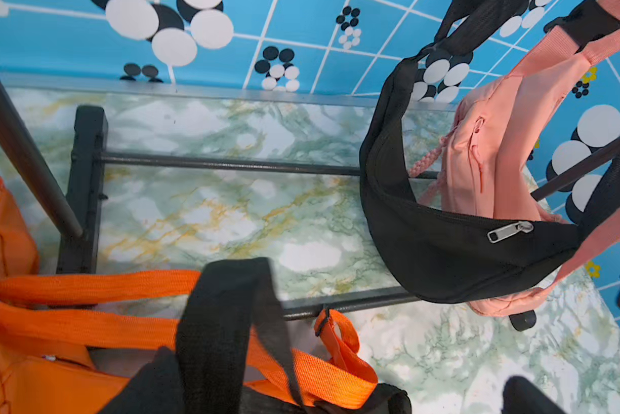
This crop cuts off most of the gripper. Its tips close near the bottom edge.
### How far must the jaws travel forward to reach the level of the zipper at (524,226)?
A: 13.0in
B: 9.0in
B

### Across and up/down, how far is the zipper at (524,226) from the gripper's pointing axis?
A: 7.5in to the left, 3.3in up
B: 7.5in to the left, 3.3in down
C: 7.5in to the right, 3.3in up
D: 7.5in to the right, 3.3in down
D

